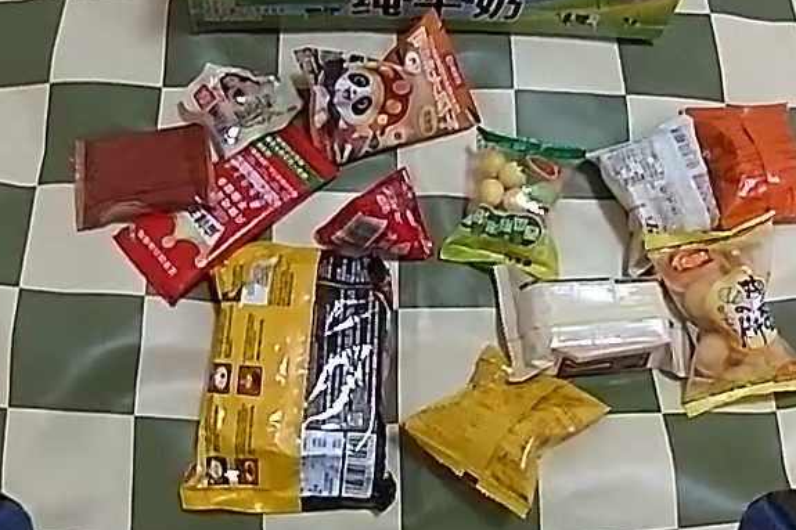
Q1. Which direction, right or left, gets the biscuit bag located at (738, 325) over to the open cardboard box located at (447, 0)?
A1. left

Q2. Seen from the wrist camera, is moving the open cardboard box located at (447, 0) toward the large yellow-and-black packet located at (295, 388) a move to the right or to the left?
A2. left

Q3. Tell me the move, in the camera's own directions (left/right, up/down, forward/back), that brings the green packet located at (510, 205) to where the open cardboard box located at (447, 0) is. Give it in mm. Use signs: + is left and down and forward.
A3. (36, -134, 18)

